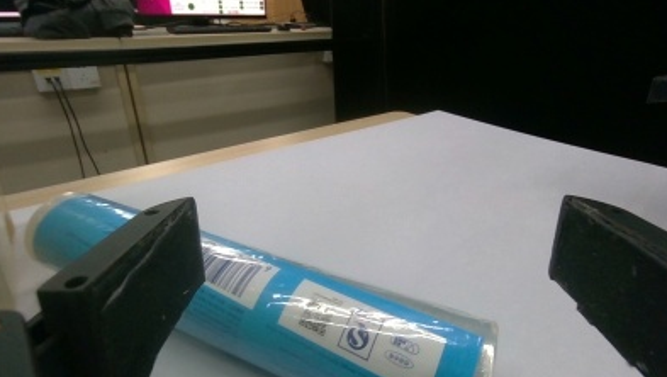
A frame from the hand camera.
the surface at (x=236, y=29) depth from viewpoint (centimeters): 156
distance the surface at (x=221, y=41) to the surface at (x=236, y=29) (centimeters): 30
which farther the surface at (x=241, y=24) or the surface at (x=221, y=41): surface at (x=241, y=24)
